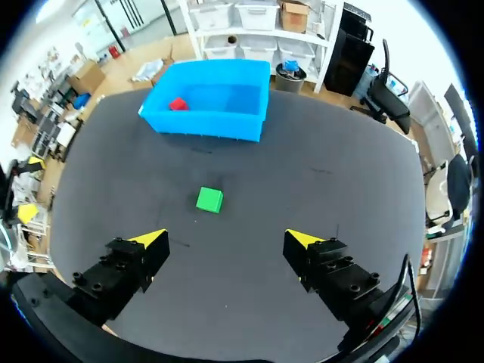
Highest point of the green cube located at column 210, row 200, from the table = 1 inch
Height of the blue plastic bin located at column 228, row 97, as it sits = 3 inches
